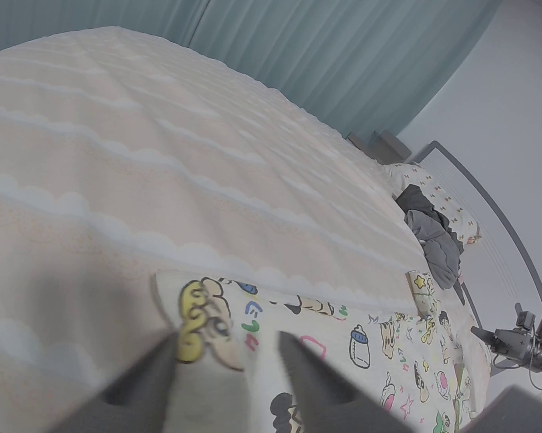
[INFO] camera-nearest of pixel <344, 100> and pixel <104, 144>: pixel <104, 144>
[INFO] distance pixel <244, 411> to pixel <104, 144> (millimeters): 195
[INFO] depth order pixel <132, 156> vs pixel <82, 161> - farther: pixel <132, 156>
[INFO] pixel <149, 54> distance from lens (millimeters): 364
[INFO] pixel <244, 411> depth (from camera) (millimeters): 58
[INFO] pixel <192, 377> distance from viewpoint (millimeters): 55
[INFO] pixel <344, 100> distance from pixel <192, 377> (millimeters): 1590
